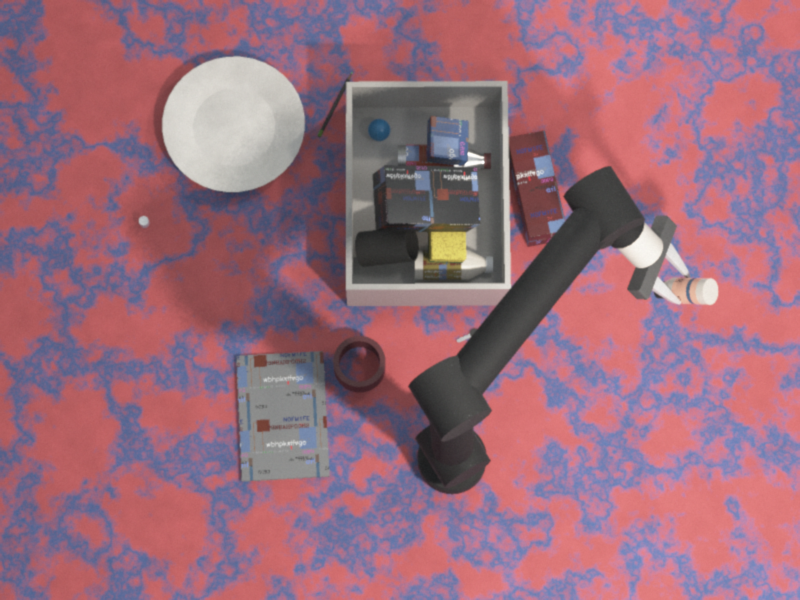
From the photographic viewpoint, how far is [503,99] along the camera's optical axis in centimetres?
482.0

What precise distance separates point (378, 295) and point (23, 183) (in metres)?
0.717

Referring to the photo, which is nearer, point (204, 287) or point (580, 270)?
point (580, 270)

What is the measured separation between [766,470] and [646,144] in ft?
2.169

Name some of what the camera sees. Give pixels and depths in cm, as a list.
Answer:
- pencil [334, 107]: 493.5 cm

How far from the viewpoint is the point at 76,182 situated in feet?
16.091

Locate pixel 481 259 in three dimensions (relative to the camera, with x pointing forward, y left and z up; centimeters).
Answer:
(482.0, -15.1, 7.5)

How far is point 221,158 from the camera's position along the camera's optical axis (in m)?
4.913

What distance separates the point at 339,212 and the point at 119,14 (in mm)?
582

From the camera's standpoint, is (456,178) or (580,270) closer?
(580,270)

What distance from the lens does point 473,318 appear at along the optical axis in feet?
15.871

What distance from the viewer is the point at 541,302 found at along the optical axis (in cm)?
425.3

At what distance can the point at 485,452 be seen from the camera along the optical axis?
4.658 meters

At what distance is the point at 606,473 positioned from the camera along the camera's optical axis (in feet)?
15.627

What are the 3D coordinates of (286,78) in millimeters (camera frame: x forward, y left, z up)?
(4933, 216, 421)

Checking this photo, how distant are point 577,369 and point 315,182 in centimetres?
60.9

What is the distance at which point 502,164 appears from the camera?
4820 mm
